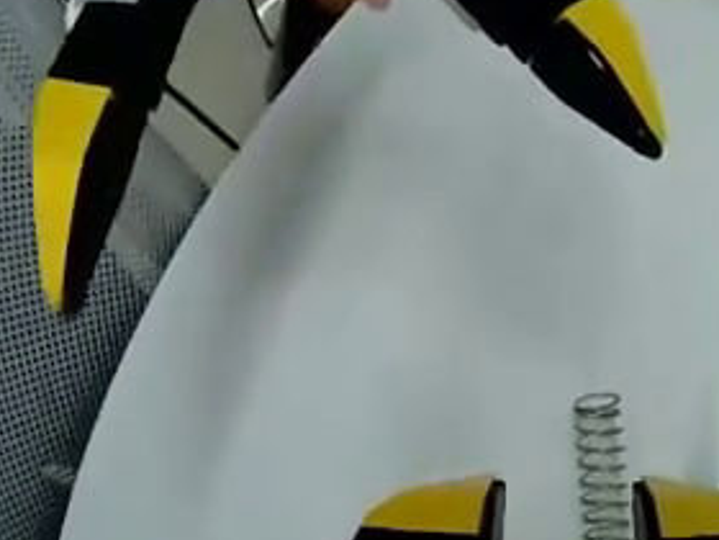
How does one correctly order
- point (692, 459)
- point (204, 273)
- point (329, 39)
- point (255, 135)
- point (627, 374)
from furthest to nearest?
point (329, 39)
point (255, 135)
point (204, 273)
point (627, 374)
point (692, 459)

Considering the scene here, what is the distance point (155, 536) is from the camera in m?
0.17

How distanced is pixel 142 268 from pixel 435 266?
140mm

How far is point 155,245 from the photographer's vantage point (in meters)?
0.25

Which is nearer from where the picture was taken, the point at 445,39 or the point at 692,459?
the point at 692,459

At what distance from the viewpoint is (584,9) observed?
0.13m

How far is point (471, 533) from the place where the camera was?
8.7 centimetres

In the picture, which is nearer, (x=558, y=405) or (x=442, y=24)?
(x=558, y=405)

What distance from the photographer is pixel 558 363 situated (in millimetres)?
177

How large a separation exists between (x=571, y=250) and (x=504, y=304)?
36 millimetres

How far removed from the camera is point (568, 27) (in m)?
0.12

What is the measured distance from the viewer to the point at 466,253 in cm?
21.1

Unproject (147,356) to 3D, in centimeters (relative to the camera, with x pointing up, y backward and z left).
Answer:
(-3.5, -21.8, 9.2)

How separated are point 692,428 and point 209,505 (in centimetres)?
17.0

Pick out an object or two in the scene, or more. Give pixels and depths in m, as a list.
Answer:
- spring [602,466]: 0.153 m

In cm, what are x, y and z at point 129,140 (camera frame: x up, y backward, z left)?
(3.0, -12.3, 5.8)

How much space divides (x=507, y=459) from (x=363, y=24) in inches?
10.82

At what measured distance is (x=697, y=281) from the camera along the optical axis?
0.18m
